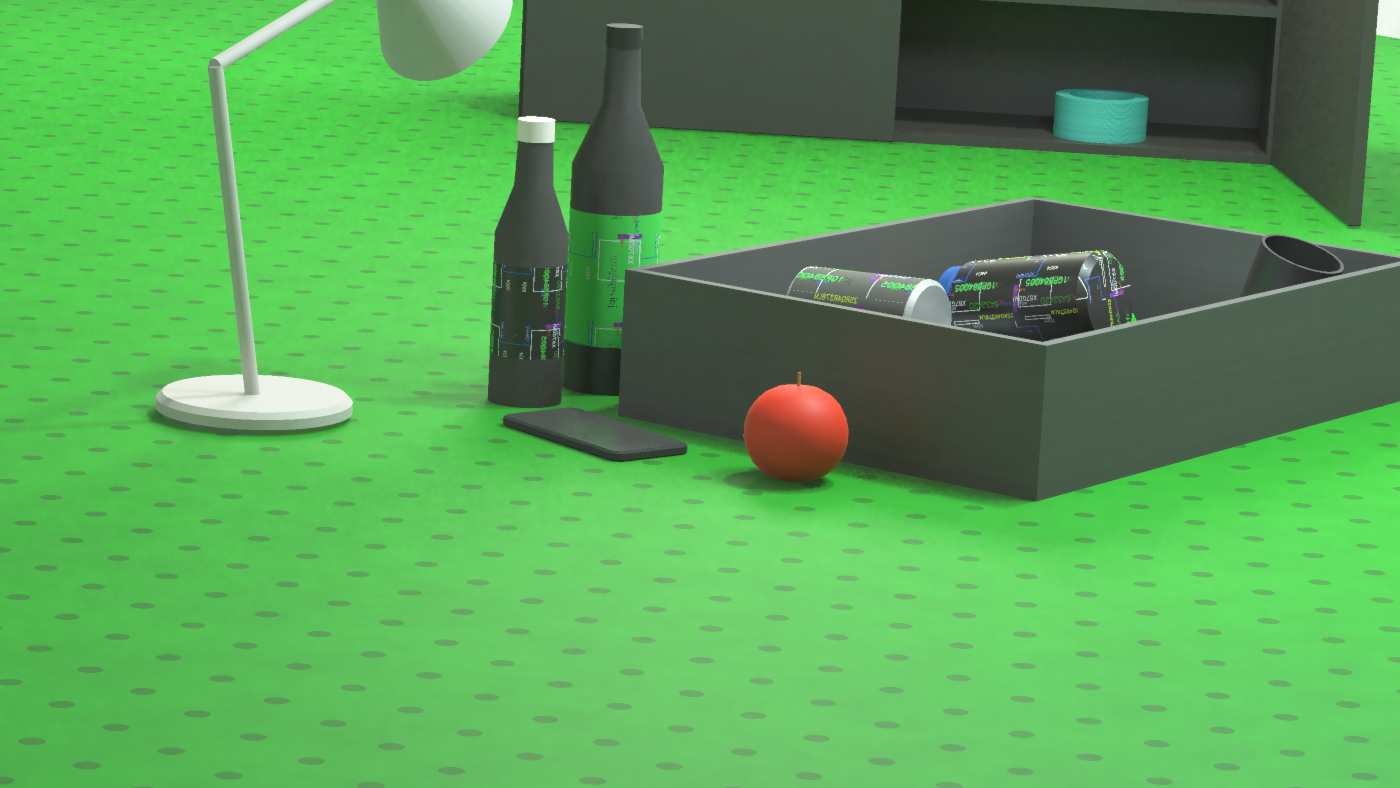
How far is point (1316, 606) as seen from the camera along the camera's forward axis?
10.440 ft

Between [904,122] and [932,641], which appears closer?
[932,641]

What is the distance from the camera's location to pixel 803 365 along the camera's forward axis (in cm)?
357.7

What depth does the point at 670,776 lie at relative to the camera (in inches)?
105.99

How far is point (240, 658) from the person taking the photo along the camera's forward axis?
2903 mm

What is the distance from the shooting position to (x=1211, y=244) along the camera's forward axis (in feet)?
13.210

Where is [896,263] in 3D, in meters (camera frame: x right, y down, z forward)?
(0.170, -0.113, 3.967)

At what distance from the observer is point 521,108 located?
530.0 centimetres

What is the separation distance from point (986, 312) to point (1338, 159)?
130.7 centimetres

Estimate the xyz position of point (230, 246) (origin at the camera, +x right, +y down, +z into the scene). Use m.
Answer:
(-0.365, -0.115, 3.569)

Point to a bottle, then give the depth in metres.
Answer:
(529, 279), 3.685 metres

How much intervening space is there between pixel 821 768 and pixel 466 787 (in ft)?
0.723

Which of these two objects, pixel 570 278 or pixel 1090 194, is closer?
pixel 570 278

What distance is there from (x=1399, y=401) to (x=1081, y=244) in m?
0.349

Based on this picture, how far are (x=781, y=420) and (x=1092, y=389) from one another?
0.245 meters

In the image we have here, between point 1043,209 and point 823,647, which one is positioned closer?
point 823,647

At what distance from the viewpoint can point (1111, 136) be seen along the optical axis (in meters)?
5.275

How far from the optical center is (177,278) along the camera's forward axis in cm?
419.5
